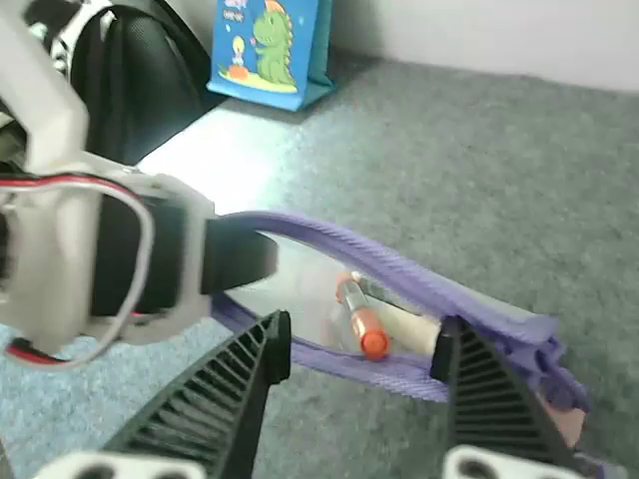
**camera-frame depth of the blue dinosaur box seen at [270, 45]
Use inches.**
23.8 in

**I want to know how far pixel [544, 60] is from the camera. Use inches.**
18.4 in

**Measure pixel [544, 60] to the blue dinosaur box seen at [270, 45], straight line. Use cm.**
33.9 cm

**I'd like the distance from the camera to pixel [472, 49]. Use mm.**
519 mm

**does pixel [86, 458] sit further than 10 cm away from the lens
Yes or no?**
no

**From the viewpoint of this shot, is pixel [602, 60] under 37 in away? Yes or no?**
yes

